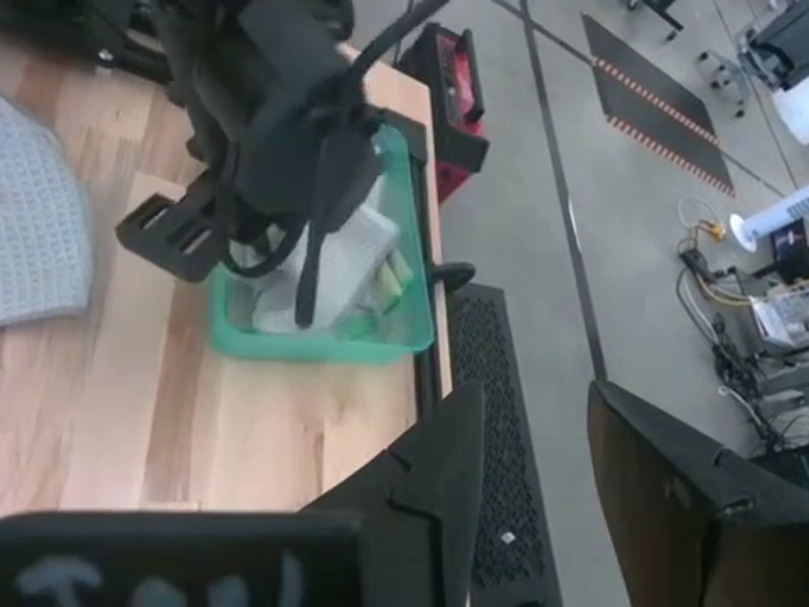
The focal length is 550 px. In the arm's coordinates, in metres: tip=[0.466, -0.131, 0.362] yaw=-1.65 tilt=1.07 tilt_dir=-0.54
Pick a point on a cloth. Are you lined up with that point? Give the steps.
Cloth: at (16, 208)
Where the gripper would land, going straight down: (140, 562)
Offset right in the picture ≈ -0.144 m
Offset up in the picture ≈ 0.207 m
Picture right, in the arm's axes = (cos(yaw), sin(yaw)) = (cos(-1.65), sin(-1.65)) = (-0.079, -0.997)
Picture up, in the arm's axes = (-sin(yaw), cos(yaw)) = (0.997, -0.079)
Move = offset right × picture right + offset up × picture up = -0.144 × (-0.079, -0.997) + 0.207 × (0.997, -0.079) = (0.218, 0.127) m
Goal = tip + move = (0.466, -0.131) + (0.218, 0.127) = (0.684, -0.004) m
Length of the move = √(0.218² + 0.127²) = 0.252 m
Lined up (within 0.02 m)? 0.252 ≥ 0.02, so no
